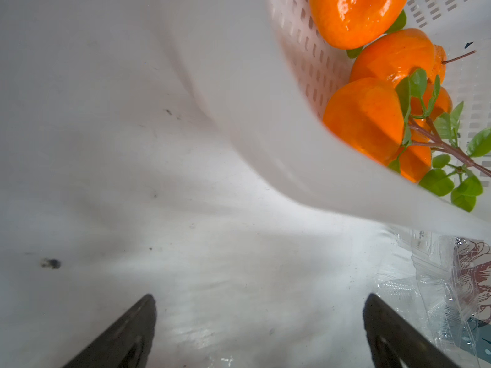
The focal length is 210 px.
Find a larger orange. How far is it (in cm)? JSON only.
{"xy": [364, 115], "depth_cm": 13.7}
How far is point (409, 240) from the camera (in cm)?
36.0
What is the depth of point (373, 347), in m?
0.088
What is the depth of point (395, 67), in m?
0.158
